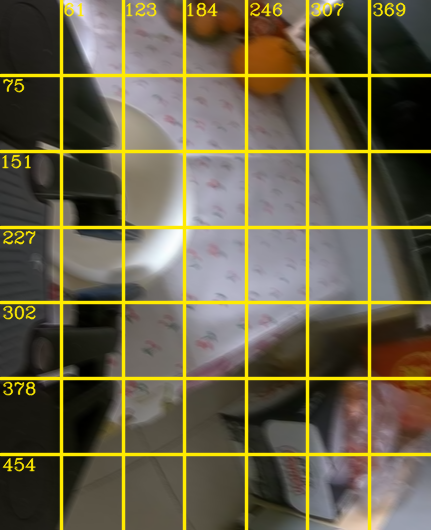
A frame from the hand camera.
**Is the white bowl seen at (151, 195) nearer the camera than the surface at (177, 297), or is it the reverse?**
the white bowl seen at (151, 195)

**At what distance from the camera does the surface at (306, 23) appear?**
about 0.399 m

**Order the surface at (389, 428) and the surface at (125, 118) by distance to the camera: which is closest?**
the surface at (125, 118)

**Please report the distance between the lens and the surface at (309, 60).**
about 0.446 m

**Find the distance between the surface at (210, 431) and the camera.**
about 0.592 m

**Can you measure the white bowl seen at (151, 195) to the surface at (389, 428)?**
about 0.475 m

